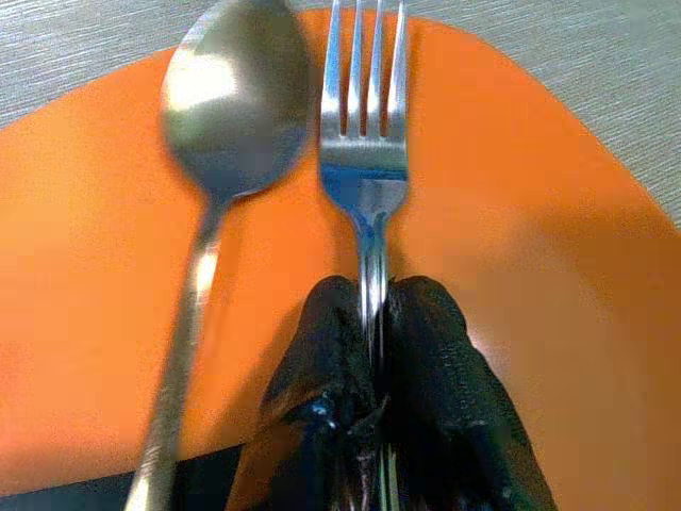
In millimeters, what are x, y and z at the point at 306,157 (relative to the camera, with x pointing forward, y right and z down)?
(119, -9, -26)

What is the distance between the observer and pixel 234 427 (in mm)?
94

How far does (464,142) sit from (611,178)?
45 mm

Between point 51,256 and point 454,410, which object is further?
point 51,256

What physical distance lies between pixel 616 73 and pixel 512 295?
0.365ft

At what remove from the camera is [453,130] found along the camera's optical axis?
0.12m

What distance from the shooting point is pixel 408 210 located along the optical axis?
4.52 inches

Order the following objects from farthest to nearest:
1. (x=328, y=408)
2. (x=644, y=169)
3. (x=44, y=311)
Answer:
(x=644, y=169) → (x=44, y=311) → (x=328, y=408)

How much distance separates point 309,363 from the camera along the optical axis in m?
0.07

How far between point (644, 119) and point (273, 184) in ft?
0.45

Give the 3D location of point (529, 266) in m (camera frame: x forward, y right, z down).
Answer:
(0.115, 0.050, 0.004)

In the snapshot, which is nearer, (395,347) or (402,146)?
(395,347)

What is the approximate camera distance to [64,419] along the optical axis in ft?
0.31

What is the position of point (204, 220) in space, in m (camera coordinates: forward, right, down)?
(0.108, -0.034, -0.007)

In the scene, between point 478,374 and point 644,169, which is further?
point 644,169

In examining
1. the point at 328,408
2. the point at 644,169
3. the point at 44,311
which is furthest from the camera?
the point at 644,169

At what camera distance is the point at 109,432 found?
9.3cm

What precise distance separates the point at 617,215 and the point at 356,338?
92 millimetres

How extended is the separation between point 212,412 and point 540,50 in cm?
16.5

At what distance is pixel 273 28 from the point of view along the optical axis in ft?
0.37

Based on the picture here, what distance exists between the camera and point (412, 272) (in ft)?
0.36

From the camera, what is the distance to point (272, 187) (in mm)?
114
